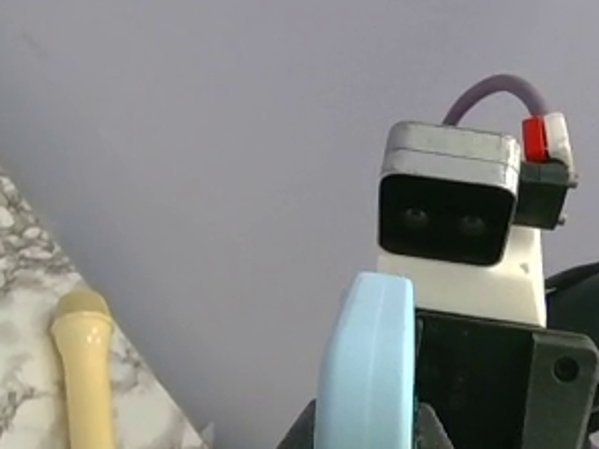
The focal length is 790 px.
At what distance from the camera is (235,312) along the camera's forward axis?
81.7 centimetres

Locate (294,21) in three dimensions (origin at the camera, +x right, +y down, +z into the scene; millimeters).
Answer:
(-2, -178, 735)

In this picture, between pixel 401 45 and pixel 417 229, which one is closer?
pixel 417 229

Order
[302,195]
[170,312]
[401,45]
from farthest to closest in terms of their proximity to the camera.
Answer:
[170,312] > [302,195] > [401,45]

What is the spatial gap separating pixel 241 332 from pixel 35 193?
240mm

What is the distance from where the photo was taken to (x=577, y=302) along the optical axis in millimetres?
318

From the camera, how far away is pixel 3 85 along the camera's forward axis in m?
0.809

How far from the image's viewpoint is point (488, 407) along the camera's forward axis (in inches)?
9.50

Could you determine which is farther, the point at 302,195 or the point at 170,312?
the point at 170,312

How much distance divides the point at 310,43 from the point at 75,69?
22.4cm

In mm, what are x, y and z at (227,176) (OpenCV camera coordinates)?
(-66, -44, 783)

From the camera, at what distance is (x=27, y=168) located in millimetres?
820

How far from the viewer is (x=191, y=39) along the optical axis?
759mm

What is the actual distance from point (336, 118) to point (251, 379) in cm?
28.6

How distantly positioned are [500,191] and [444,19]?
0.506 meters

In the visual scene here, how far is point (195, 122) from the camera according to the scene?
2.551ft

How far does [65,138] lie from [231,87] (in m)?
0.173

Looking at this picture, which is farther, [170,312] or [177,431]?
[170,312]

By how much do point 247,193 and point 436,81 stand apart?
0.207 m

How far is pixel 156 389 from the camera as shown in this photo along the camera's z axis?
0.788m

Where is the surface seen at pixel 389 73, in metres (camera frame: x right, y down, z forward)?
(0.082, -0.134, 0.726)

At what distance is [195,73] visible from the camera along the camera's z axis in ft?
2.514

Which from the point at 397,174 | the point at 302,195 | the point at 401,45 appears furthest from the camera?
the point at 302,195
